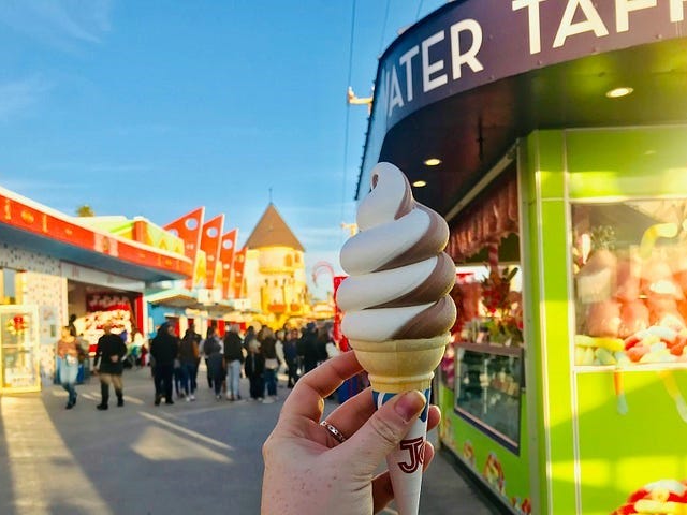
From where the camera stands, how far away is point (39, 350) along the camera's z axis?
18.9m

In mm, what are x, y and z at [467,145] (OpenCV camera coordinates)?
(1034, -936, 5783)

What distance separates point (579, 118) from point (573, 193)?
22.2 inches

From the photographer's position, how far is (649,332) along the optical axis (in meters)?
5.18

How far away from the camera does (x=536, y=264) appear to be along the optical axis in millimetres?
5271

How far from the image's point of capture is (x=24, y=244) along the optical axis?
60.7 feet

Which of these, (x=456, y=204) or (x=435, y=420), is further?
(x=456, y=204)

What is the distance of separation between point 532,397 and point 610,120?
7.01 feet

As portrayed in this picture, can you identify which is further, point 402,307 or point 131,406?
point 131,406

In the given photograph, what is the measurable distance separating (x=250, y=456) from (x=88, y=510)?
2624 millimetres

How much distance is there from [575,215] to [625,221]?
387mm

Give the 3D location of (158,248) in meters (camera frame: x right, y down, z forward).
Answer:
(-7.91, -0.39, 29.25)

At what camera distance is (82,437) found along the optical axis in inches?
408

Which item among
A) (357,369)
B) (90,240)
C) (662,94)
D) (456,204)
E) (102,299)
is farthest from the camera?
(102,299)

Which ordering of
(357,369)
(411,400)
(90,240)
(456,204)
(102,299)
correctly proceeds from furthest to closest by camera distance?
1. (102,299)
2. (90,240)
3. (456,204)
4. (357,369)
5. (411,400)

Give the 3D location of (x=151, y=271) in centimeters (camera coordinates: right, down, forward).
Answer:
(-777, 59, 2776)

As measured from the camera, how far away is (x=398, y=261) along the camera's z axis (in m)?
1.83

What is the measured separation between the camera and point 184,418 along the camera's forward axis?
1210 cm

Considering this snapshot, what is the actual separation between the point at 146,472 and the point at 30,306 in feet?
36.1

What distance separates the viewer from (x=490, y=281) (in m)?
7.67

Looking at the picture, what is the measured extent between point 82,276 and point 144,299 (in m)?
5.88

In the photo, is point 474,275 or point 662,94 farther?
point 474,275

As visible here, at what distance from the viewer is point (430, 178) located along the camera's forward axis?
23.8 ft
